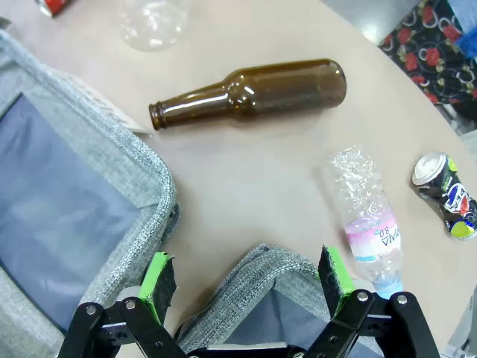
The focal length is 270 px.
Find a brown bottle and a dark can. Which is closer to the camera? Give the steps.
Brown bottle: at (252, 92), depth: about 22.8 cm
Dark can: at (436, 182), depth: about 25.5 cm
Comparison: 22.8 < 25.5
Answer: brown bottle
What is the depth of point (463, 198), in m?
0.263
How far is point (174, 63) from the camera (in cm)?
27.3
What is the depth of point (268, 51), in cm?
29.1
